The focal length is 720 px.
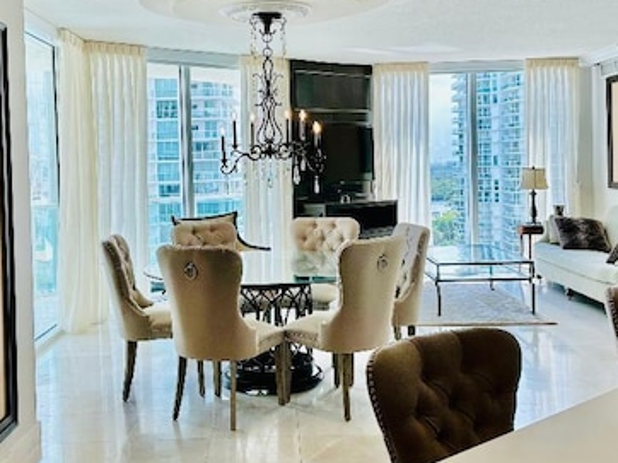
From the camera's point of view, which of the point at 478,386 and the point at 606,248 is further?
the point at 606,248

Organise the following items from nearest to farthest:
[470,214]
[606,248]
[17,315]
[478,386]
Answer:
[478,386] < [17,315] < [606,248] < [470,214]

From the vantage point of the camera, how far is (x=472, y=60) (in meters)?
8.77

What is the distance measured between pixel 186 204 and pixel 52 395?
3183 millimetres

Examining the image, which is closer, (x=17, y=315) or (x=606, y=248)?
(x=17, y=315)

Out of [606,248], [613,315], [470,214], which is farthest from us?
[470,214]

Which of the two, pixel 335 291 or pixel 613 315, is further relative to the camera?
pixel 335 291

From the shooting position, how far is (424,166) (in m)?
8.95

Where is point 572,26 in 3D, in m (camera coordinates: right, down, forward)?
(2.37, -1.85, 6.52)

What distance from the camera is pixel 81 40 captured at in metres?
6.30

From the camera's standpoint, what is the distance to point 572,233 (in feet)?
25.6

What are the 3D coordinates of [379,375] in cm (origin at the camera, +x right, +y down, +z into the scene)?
(16, 32, 166)

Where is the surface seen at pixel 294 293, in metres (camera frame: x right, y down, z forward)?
(-0.10, 0.40, 4.79)

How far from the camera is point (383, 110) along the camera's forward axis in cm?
883

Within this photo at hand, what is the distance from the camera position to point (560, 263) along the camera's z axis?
295 inches

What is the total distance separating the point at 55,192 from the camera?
6196 mm

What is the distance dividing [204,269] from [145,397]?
3.93 ft

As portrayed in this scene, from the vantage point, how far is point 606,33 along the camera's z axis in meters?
6.95

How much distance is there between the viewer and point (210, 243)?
5.82 m

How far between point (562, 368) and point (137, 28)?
4167 millimetres

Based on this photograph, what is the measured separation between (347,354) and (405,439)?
8.48ft

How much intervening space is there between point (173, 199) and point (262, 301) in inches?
119

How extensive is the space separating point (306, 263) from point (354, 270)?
966 mm
